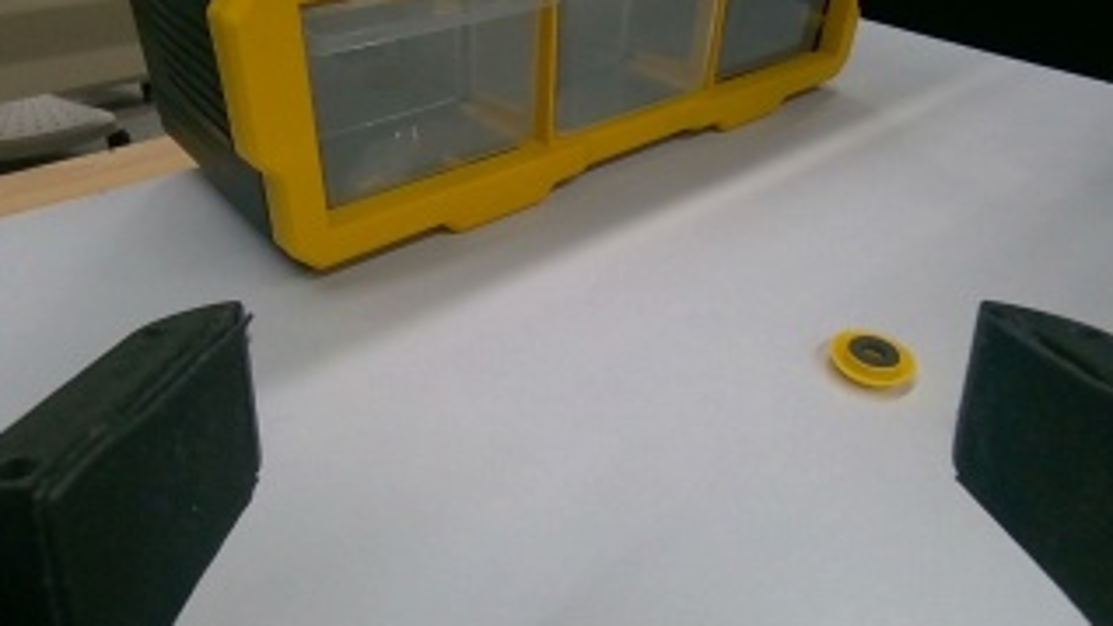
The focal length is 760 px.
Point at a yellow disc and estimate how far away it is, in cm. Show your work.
Location: (873, 361)
Edges: (831, 358), (915, 358)
Size in the image = 915 - 831 = 84 px
Physical size ≈ 2.9 cm
Depth = focal length · physical size / size in the image = 760 · 2.9 / 84 = 26.2 cm
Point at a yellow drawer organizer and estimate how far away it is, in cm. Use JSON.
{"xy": [432, 33], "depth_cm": 30.1}
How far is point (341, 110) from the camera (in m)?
0.292
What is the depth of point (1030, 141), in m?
0.442
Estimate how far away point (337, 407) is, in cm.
25.1
